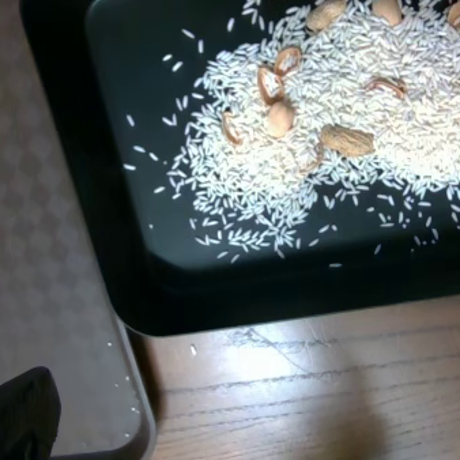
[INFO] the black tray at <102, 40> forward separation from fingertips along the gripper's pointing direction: 18 centimeters
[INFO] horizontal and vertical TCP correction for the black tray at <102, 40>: Left by 9 centimeters, up by 7 centimeters
